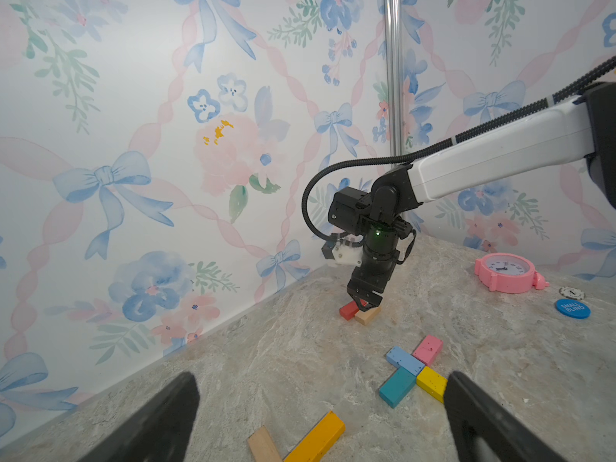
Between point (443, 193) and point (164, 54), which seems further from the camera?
point (164, 54)

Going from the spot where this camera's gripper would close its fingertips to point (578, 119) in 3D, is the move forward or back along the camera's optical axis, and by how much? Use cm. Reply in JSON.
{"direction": "forward", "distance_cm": 14.4}

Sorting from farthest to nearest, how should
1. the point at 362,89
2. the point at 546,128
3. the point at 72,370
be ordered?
1. the point at 362,89
2. the point at 72,370
3. the point at 546,128

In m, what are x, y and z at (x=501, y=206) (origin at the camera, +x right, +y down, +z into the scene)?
(0.535, -0.062, 0.684)

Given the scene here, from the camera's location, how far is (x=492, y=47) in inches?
23.36

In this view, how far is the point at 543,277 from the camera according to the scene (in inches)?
21.27

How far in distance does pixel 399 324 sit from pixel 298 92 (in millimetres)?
587

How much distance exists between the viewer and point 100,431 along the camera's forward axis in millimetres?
458

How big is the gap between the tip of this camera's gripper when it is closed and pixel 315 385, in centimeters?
40.8

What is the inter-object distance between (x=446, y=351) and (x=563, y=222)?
1.442 feet

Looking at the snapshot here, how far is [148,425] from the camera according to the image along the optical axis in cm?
7.1

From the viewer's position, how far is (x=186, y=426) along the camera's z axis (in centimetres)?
8.8

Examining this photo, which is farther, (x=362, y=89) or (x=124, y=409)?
(x=362, y=89)

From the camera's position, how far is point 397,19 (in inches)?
29.99

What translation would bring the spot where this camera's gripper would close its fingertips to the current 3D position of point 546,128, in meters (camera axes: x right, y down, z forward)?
(0.241, -0.152, 0.160)

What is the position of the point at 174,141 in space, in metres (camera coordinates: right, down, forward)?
(-0.273, -0.172, 0.554)

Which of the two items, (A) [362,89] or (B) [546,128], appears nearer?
(B) [546,128]

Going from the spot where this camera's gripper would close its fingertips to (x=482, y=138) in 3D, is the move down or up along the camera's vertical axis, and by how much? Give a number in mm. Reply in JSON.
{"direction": "up", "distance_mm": 153}

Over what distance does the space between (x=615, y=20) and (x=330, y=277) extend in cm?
74.3

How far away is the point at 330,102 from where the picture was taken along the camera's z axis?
742 millimetres

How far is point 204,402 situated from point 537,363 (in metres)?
0.570

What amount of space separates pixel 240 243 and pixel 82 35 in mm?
443

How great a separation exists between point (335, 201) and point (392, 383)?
0.972 feet

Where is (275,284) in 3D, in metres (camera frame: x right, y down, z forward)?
(-0.092, 0.144, 0.743)

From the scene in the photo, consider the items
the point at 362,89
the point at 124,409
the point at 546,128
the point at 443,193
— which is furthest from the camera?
the point at 362,89

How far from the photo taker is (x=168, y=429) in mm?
78

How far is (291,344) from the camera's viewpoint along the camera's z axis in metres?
0.540
